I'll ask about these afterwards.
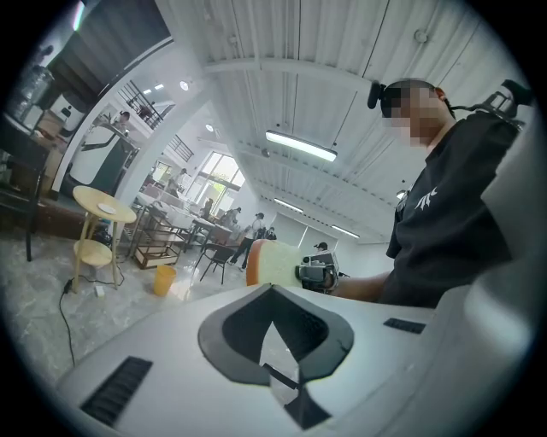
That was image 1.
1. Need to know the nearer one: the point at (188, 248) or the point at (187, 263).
the point at (187, 263)
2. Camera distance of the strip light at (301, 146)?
1.72m
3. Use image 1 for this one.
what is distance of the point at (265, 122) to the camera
1.92m
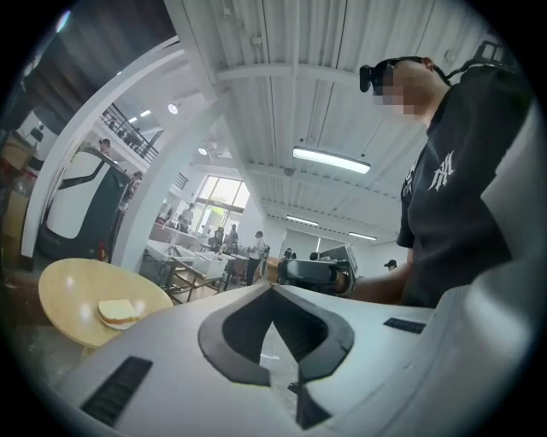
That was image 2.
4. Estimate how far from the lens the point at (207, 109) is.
1.12m
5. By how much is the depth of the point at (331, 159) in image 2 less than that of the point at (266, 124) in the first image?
0.32m
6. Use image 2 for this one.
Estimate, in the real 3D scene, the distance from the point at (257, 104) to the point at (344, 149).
1.42m
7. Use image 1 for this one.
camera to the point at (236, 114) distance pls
1.92m
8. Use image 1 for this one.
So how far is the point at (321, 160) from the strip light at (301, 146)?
0.70m
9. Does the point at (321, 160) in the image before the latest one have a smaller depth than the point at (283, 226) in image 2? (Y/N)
Y
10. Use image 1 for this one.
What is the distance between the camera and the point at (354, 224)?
3.78m
